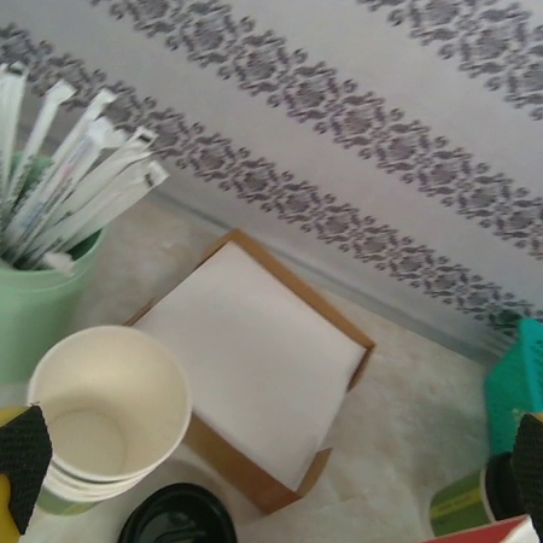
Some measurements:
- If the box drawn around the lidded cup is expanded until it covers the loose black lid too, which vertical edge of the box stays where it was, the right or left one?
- right
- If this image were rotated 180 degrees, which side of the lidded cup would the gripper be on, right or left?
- right
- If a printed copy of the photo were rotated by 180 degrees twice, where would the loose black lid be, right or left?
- left
